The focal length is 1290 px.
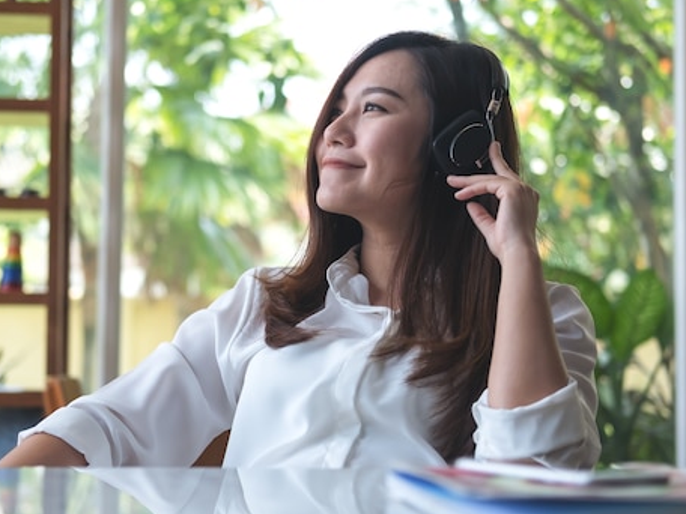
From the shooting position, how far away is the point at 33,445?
4.76 ft

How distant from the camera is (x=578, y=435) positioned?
1.42m

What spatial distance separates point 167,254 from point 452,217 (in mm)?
2863

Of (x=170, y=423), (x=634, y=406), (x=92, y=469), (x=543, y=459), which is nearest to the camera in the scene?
(x=92, y=469)

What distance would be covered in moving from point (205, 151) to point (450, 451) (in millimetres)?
3157

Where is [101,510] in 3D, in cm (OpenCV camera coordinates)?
(-17, 18, 91)

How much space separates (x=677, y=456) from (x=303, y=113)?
172 centimetres

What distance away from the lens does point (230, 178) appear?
4728 millimetres

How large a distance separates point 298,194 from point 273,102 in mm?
417

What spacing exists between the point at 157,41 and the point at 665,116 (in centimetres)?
178

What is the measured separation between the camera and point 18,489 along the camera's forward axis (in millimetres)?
1045

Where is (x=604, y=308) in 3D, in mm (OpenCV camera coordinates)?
(866, 172, 4310)

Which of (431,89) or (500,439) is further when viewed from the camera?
(431,89)

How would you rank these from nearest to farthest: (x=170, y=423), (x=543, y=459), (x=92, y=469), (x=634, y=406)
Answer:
(x=92, y=469)
(x=543, y=459)
(x=170, y=423)
(x=634, y=406)

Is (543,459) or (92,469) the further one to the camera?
(543,459)

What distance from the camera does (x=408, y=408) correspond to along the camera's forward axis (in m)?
1.55

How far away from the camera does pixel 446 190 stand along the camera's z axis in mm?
1799

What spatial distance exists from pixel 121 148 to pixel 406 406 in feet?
9.20

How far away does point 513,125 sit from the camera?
1809 millimetres

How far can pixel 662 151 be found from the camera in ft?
14.7

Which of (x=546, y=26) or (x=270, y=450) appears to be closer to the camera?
(x=270, y=450)

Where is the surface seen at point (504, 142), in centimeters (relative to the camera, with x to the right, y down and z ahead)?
(22, -16, 180)

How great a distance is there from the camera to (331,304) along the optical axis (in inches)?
67.9
